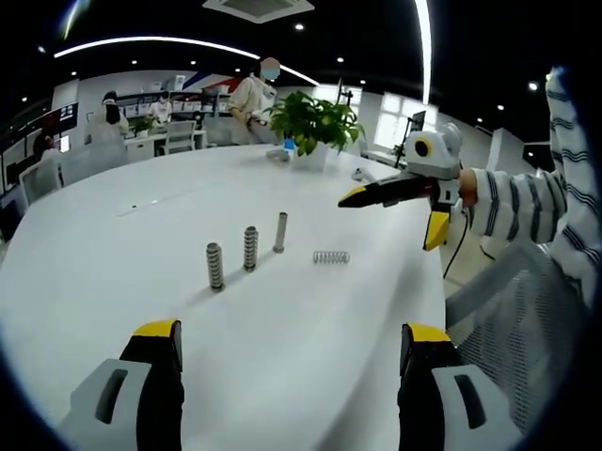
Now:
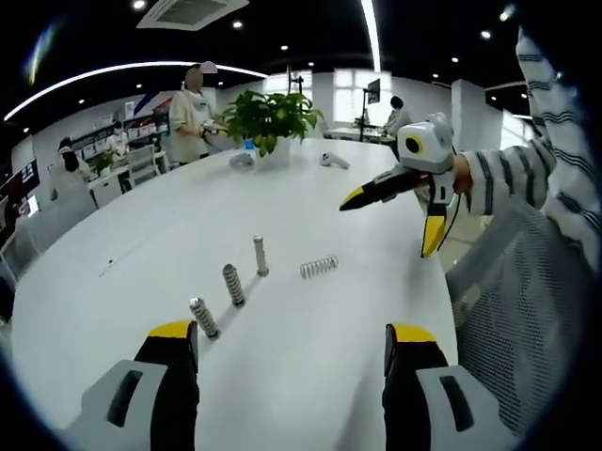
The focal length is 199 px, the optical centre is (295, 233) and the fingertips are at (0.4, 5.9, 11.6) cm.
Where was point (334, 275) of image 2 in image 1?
[344, 269]
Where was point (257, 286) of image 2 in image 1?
[270, 259]
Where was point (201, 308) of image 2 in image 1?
[217, 254]
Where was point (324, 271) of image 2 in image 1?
[335, 262]
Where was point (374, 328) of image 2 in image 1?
[376, 328]
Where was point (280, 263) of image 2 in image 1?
[296, 246]
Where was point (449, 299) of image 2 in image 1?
[444, 318]
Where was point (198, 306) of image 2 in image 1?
[214, 251]
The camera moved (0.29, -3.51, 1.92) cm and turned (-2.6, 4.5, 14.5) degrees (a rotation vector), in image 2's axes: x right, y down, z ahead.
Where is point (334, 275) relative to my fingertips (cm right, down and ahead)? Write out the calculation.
Match in image 1: (344, 269)
Lens distortion: small
Without the rotation = (344, 269) rotated by (2.6, -4.5, -14.5) degrees = (334, 248)
Parallax in y = 248 - 275 = -27 px
Pixels from centre = 248 - 233 = 15 px
Depth = (focal length * move down - pixels from centre * move ahead) / parallax = (199 * (-3.51) - 15 * 1.92) / (-27) = (-698.49 - 28.8) / (-27) = -727.29 / (-27) = 26.9 cm
Right of the camera ≈ 5.4 cm
Down from the camera ≈ 5.9 cm
Offset = (right, down, depth) - fingertips = (5.4, 5.9, 26.9) - (0.4, 5.9, 11.6) = (5.0, 0.0, 15.3) cm
Between the fingers? no
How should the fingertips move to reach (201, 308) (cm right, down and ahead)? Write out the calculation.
Match in image 1: (217, 254)
Lens distortion: too large to triangulate
Depth by eye ≈ 15.7 cm
Right of the camera ≈ -8.5 cm
Down from the camera ≈ 6.8 cm
Offset = (right, down, depth) - fingertips = (-8.5, 6.8, 15.7) - (0.4, 5.9, 11.6) = (-8.9, 0.9, 4.1) cm
Between the fingers? no
